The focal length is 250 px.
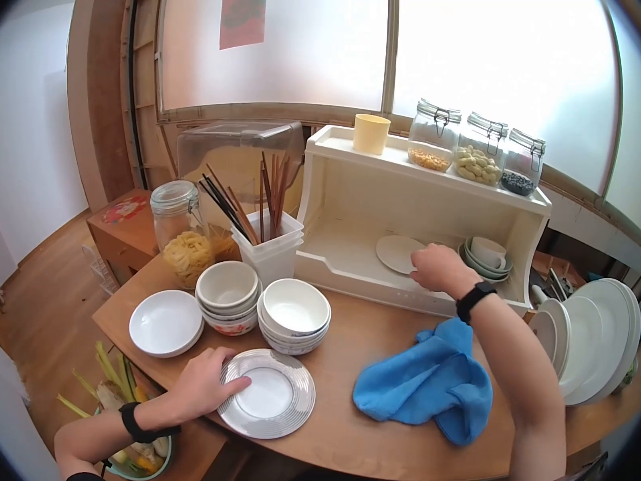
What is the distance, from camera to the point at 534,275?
1.734 ft

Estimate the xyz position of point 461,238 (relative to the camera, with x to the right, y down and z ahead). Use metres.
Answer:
(0.401, -0.005, 0.616)

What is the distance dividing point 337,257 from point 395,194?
232 millimetres

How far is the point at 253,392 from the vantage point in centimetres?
30.6

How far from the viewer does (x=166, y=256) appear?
428 mm

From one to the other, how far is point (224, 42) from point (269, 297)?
77.3 cm

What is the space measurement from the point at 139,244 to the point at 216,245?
45.1 cm

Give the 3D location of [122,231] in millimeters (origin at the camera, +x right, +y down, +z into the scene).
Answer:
(-793, -32, 752)

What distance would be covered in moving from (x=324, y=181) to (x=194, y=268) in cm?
39.8

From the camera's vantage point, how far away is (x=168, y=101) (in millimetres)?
746

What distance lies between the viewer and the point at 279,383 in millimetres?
326

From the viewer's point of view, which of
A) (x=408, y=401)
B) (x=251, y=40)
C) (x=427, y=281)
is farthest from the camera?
(x=251, y=40)

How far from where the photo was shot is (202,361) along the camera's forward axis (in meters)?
0.289

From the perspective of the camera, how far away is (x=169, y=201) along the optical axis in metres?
0.381

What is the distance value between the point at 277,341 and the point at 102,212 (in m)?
1.152

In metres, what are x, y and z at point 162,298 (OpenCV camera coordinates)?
(-0.297, 0.111, 0.388)

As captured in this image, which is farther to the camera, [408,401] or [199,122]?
[199,122]

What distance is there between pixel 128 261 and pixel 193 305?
2.223ft

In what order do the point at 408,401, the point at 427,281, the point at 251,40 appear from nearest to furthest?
1. the point at 408,401
2. the point at 427,281
3. the point at 251,40

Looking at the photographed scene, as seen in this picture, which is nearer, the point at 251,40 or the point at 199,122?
the point at 251,40

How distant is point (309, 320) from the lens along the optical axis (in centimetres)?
37.7

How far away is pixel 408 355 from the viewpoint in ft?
1.091
